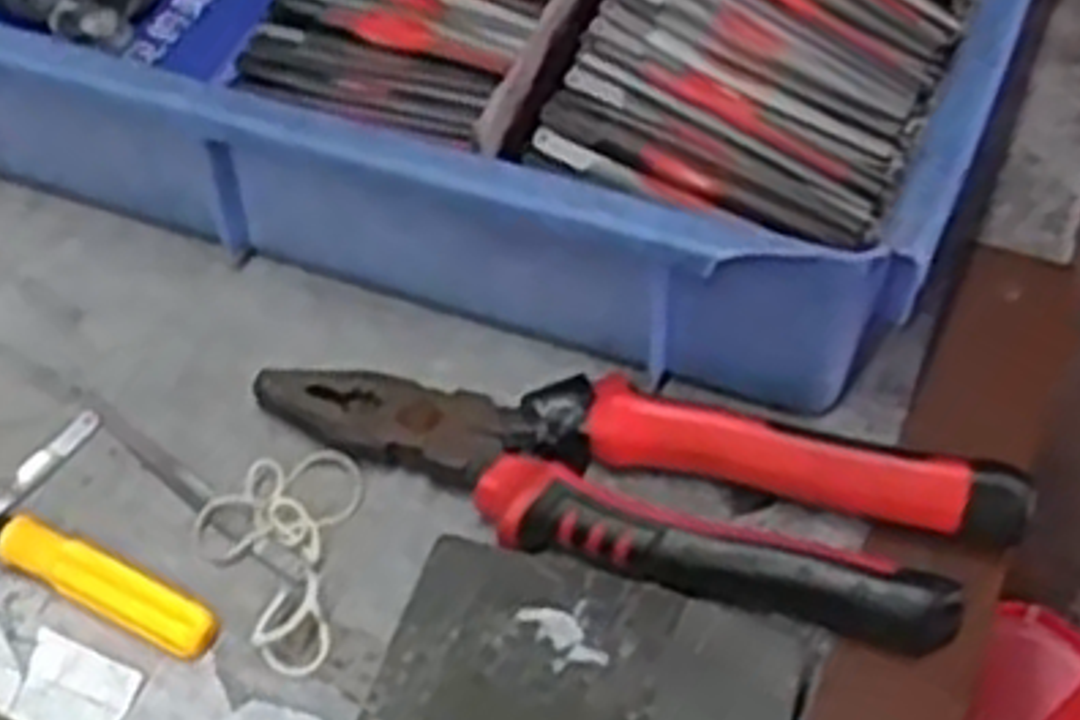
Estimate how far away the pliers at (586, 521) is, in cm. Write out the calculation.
Edges: (253, 379), (1003, 551)
True size across the view ≈ 22.3 cm
Apparent size = √((1003 − 253)² + (551 − 379)²) = 769 px
Focal length ≈ 1670 px
Distance = focal length × true size ÷ apparent size = 1670 × 22.3 ÷ 769 = 48.4 cm
